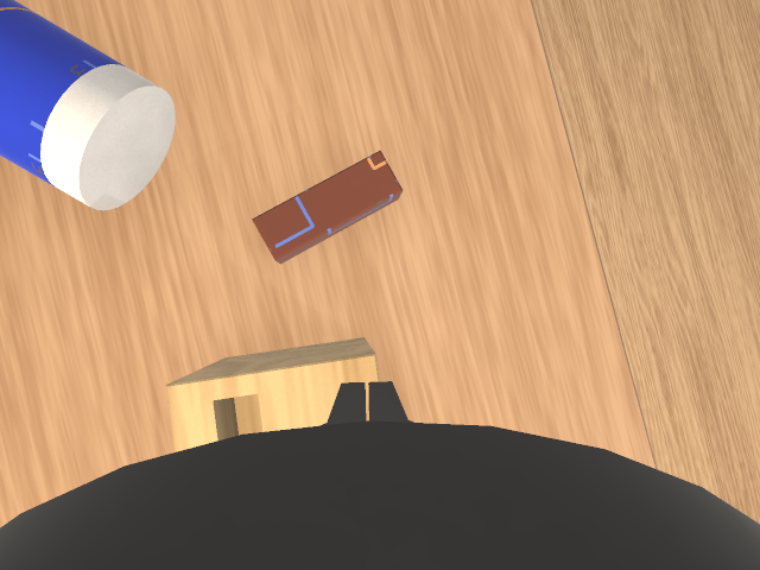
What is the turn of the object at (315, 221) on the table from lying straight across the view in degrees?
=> 30
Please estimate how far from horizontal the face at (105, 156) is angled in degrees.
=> 90
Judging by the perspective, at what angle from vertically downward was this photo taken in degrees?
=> 5
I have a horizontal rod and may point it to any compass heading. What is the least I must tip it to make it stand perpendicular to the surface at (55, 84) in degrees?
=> 80
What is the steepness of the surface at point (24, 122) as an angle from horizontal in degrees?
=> 26
